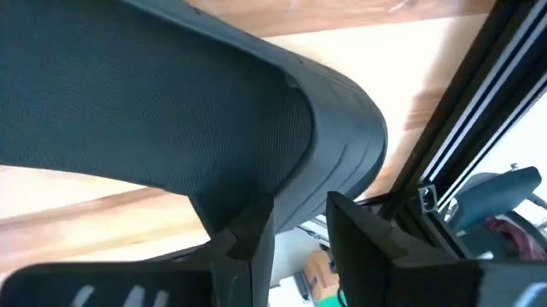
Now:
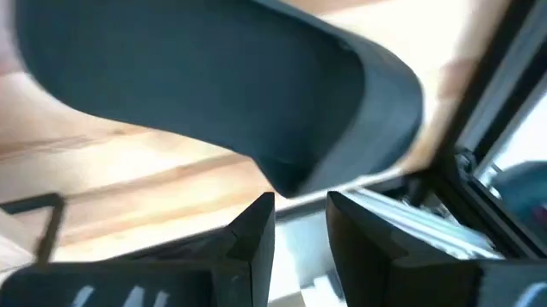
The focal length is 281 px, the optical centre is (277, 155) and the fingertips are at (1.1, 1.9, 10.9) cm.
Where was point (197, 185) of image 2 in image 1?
[116, 218]
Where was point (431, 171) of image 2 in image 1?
[393, 198]
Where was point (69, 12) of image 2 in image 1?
out of view
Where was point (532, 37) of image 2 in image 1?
[505, 70]
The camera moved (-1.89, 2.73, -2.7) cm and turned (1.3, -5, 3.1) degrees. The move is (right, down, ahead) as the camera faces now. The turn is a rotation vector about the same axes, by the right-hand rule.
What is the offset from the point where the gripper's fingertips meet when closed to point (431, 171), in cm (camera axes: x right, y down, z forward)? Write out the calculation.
In image 1: (393, 198)
Lens distortion: small
Without the rotation = (393, 198) rotated by (-1.3, 5, -3.1) degrees = (426, 199)
Disparity in y = 199 - 171 = 28 px
Pixels from centre = 199 - 155 = 44 px
Depth = (focal length * move down - pixels from centre * move ahead) / disparity = (281 * 2.73 - 44 * (-2.7)) / 28 = (767.13 - (-118.8)) / 28 = 885.93 / 28 = 31.6 cm
Right of the camera = (x - centre x) * depth / focal length = (431 - 277) * 31.6 / 281 = 17.3 cm
Down from the camera = (y - centre y) * depth / focal length = (171 - 155) * 31.6 / 281 = 1.8 cm
Offset = (right, down, depth) - fingertips = (17.3, 1.8, 31.6) - (1.1, 1.9, 10.9) = (16.2, -0.1, 20.7) cm
Between the fingers? no
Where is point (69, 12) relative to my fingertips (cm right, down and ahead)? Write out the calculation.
In image 1: out of view, so can't triangulate
Depth: about 11.4 cm
Right of the camera: about -8.6 cm
Down from the camera: about -5.9 cm
Offset = (right, down, depth) - fingertips = (-8.6, -5.9, 11.4) - (1.1, 1.9, 10.9) = (-9.7, -7.8, 0.5) cm
Between the fingers? no
